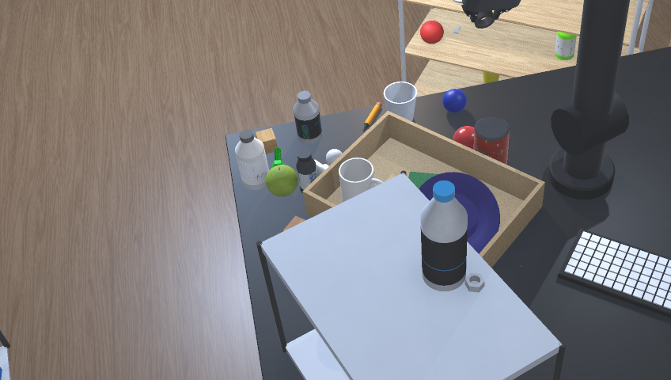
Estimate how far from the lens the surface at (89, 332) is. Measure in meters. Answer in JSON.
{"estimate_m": 2.63}
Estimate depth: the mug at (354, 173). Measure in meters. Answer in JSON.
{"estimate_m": 1.89}
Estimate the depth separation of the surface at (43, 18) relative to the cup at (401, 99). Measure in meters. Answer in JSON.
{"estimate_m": 1.75}
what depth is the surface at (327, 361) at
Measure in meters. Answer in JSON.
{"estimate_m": 1.60}
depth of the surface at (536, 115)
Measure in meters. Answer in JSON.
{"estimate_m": 2.02}
